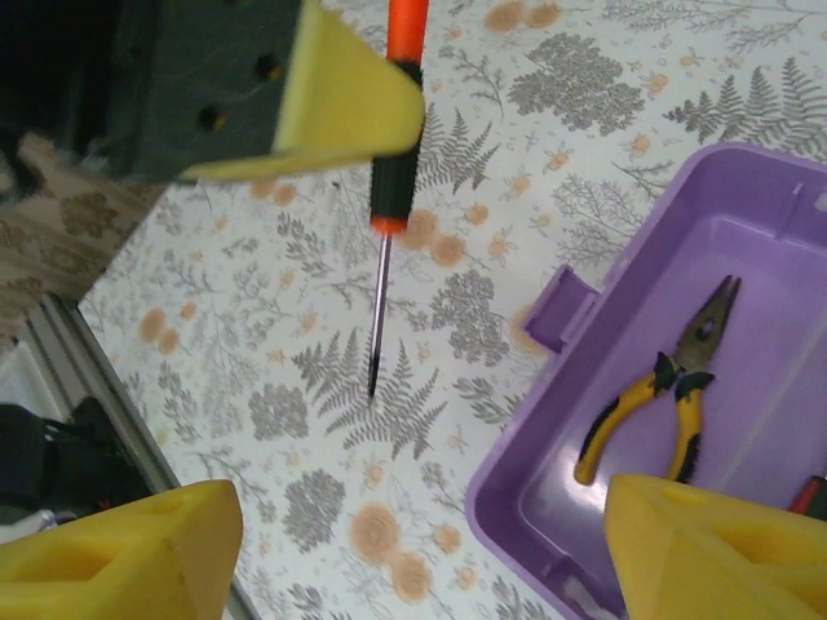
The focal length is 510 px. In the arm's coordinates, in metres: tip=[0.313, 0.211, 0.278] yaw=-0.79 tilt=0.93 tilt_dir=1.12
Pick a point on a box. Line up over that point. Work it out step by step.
Box: at (543, 479)
Where the gripper would land: (594, 522)
Gap right in the picture ≈ -0.028 m
Gap up in the picture ≈ 0.027 m
Picture right, in the arm's axes = (cos(yaw), sin(yaw)) = (cos(-0.79), sin(-0.79)) = (0.704, -0.710)
Picture up, in the arm's axes = (-sin(yaw), cos(yaw)) = (0.710, 0.704)
Move = gap right × picture right + gap up × picture up = -0.028 × (0.704, -0.710) + 0.027 × (0.710, 0.704) = (-0.001, 0.039) m
New position = tip + move = (0.313, 0.211) + (-0.001, 0.039) = (0.312, 0.250) m
Distance to move = √((-0.001)² + 0.039²) = 0.039 m
Lined up before the move (within 0.02 m)? 0.039 ≥ 0.02, so no
